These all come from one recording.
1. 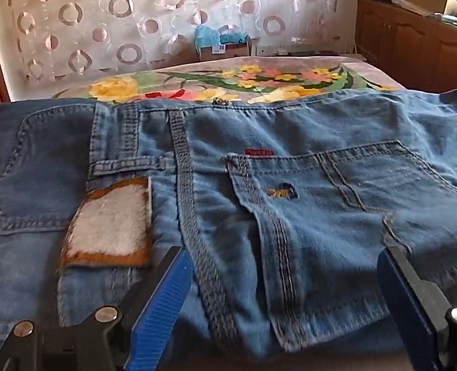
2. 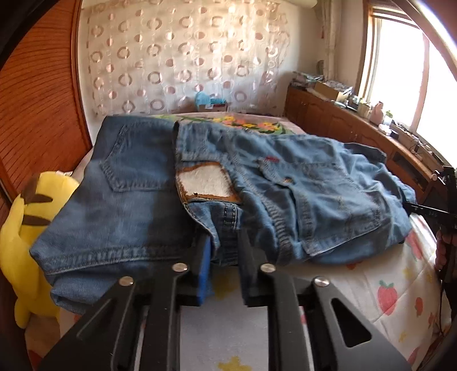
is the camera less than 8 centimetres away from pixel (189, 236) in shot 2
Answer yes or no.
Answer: no
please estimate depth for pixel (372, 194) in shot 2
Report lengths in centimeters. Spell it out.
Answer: twenty centimetres
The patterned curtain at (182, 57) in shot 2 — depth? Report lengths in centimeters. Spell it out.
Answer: one hundred thirty-three centimetres
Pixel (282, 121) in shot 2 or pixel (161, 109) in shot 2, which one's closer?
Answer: pixel (282, 121) in shot 2
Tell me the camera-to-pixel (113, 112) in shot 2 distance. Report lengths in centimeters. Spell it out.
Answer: one hundred forty-six centimetres
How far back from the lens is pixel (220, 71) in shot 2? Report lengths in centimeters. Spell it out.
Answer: one hundred fifty-five centimetres
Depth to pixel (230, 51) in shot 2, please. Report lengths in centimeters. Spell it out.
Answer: one hundred thirty-nine centimetres
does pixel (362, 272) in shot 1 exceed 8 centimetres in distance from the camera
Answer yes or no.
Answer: yes
